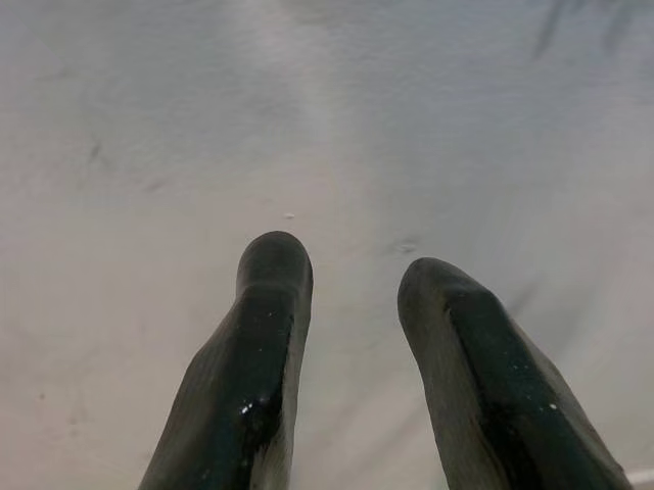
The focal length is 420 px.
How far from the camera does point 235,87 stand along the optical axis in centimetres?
20.9

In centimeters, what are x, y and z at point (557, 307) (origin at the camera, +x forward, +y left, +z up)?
(38.3, -20.8, -5.9)

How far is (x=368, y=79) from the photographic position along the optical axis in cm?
22.0

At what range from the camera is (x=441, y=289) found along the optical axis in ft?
0.255

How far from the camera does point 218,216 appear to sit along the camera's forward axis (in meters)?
0.253

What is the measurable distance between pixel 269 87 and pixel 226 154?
4.4cm

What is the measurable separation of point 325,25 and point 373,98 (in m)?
0.046

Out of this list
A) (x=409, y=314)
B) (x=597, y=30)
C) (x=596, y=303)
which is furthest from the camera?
(x=596, y=303)

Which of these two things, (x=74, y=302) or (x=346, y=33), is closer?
(x=346, y=33)

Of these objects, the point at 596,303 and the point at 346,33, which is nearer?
the point at 346,33

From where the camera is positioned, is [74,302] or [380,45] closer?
[380,45]

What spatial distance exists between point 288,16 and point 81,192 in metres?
0.143

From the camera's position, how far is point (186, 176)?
0.763 ft

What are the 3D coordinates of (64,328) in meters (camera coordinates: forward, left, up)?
(0.284, 0.180, -0.058)

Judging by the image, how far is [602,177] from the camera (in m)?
0.295

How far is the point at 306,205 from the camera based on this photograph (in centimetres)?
26.1

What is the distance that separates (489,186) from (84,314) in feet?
0.934

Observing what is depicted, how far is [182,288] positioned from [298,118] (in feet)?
0.455

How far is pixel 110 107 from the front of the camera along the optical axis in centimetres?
20.4

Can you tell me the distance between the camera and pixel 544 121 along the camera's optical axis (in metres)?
0.258

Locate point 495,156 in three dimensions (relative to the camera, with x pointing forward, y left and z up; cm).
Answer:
(26.7, -10.5, 5.5)

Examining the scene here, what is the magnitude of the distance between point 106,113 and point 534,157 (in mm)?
252

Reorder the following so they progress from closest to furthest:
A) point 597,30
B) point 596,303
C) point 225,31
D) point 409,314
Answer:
point 409,314
point 225,31
point 597,30
point 596,303
